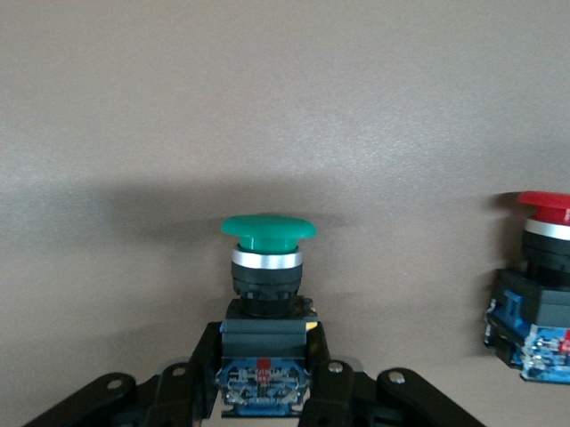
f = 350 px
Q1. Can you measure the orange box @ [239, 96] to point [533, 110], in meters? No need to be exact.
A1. The camera can't see the orange box from here.

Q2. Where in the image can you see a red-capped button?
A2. [540, 294]

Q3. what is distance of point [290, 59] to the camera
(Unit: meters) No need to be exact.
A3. 0.15 meters

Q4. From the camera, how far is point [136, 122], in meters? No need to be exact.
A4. 0.15 meters

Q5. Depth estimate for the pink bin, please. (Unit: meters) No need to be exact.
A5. I can't answer that: there isn't a pink bin in the photo.

